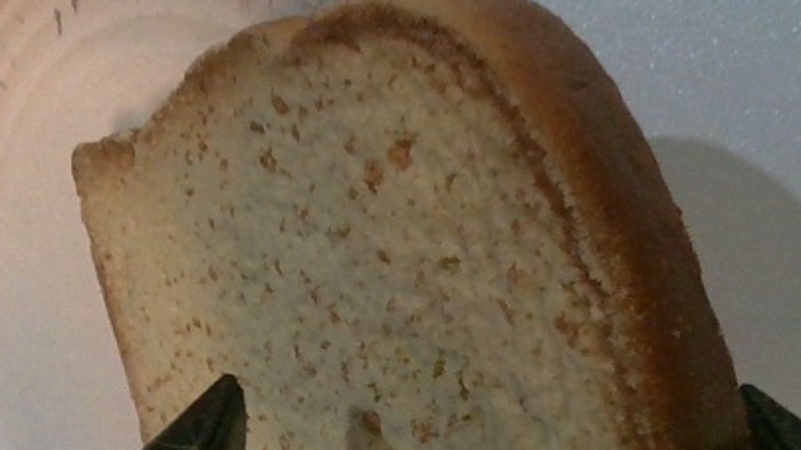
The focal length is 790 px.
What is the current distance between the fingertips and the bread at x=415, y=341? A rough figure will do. 0.01 m.
